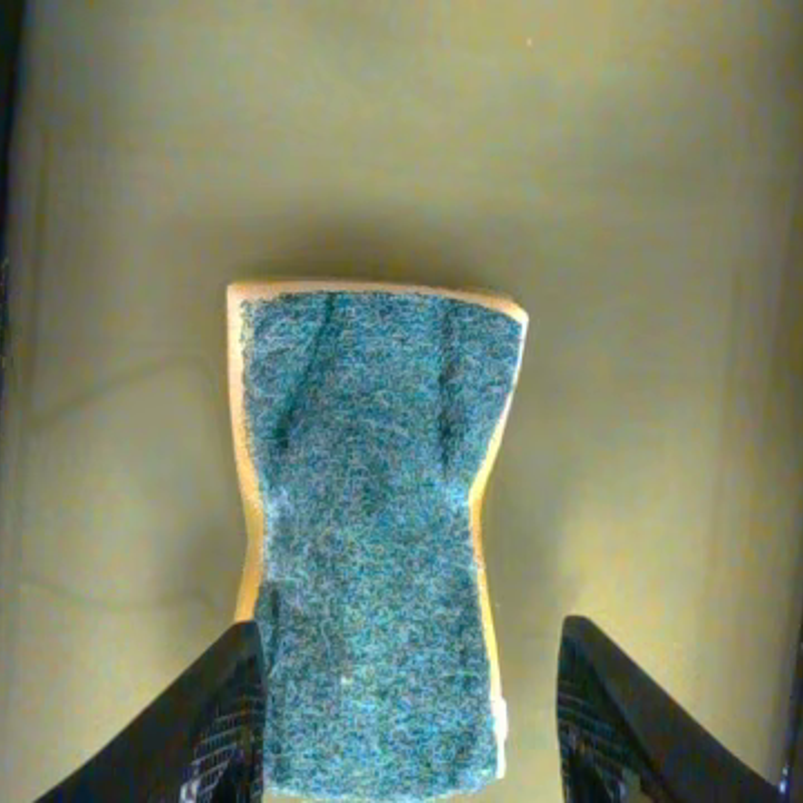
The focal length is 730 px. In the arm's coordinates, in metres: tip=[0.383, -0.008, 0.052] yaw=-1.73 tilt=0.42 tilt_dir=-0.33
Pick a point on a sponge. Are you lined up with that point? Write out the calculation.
Sponge: at (373, 366)
Going straight down, the gripper lands at: (396, 587)
Offset right in the image ≈ -0.004 m
Offset up in the image ≈ 0.038 m
Image right, in the arm's axes = (cos(yaw), sin(yaw)) = (cos(-1.73), sin(-1.73)) = (-0.159, -0.987)
Image up, in the arm's axes = (-sin(yaw), cos(yaw)) = (0.987, -0.159)
Move = offset right * image right + offset up * image up = -0.004 * (-0.159, -0.987) + 0.038 * (0.987, -0.159) = (0.038, -0.002) m
Goal = tip + move = (0.383, -0.008) + (0.038, -0.002) = (0.421, -0.010) m
Length of the move = sqrt(0.038^2 + (-0.002)^2) = 0.038 m
Lined up (within 0.02 m)? 0.038 >= 0.02, so no
